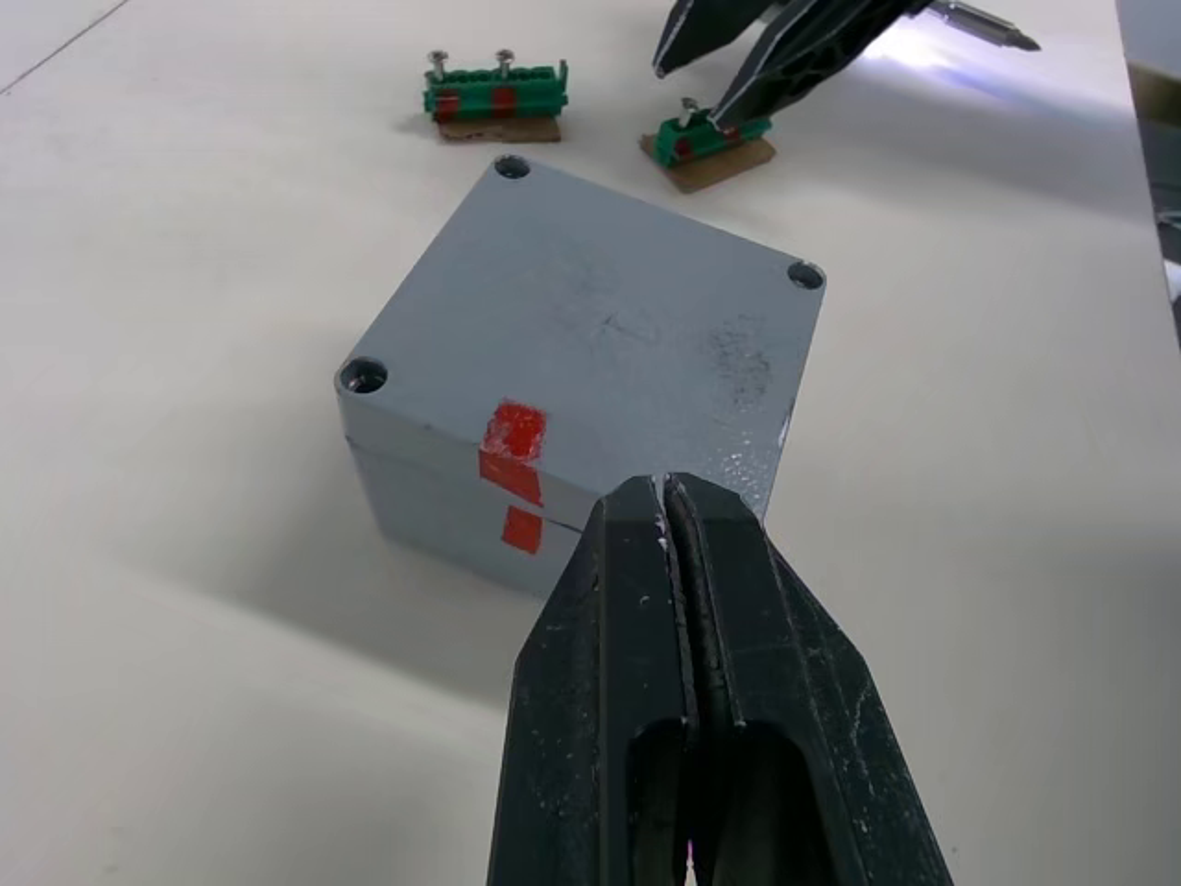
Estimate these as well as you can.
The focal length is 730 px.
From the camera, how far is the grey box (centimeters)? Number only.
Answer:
13.2
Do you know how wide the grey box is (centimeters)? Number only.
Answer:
7.4
